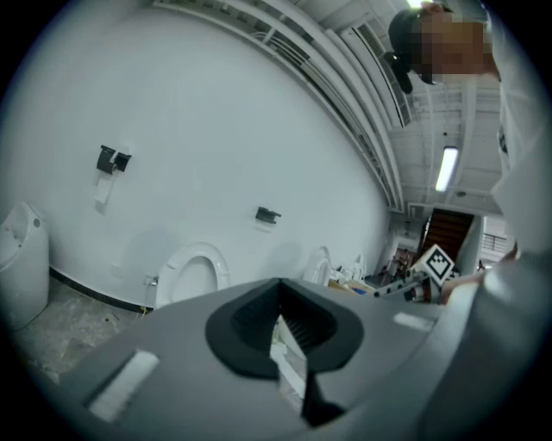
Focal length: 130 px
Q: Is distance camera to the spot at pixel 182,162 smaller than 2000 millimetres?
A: yes
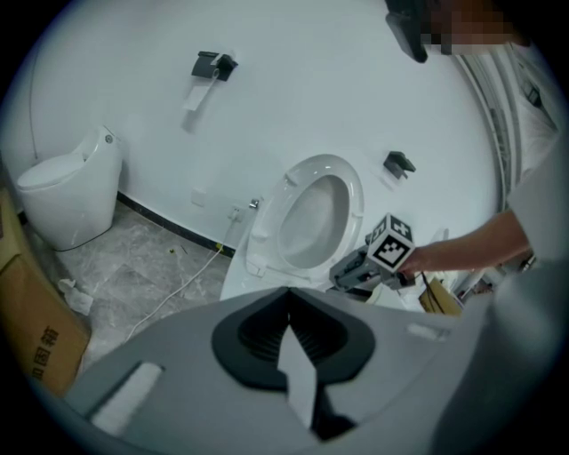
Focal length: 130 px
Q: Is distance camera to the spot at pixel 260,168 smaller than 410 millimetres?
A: no
